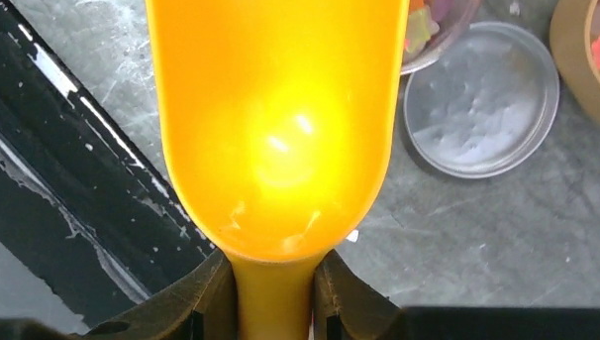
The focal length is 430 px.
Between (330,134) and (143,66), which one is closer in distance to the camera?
(330,134)

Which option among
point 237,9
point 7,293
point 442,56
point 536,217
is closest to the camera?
point 237,9

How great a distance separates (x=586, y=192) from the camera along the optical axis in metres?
0.264

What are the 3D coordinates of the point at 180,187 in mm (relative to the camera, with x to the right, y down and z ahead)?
(-32, 5, 113)

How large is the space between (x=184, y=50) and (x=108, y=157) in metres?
0.192

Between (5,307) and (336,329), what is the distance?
32.5cm

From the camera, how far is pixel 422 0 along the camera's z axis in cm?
21.9

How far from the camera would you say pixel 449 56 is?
9.78 inches

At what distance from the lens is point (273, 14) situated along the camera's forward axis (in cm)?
10.6

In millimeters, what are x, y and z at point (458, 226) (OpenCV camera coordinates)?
(101, 36, 273)

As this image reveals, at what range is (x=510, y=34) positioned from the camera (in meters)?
0.243

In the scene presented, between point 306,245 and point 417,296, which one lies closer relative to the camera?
point 306,245

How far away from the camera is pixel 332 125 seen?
0.112 m

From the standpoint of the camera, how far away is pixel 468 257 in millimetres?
277

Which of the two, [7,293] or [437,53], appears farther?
[7,293]

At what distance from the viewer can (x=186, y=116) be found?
0.363 feet

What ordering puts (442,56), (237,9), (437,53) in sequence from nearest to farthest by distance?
(237,9), (437,53), (442,56)

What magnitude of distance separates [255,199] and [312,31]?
45mm

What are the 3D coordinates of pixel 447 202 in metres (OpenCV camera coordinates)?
(0.092, 0.021, 0.269)

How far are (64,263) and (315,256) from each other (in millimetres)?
241

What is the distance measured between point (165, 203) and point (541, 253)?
0.245 meters

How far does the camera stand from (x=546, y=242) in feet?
0.894

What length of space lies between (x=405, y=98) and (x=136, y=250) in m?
0.199
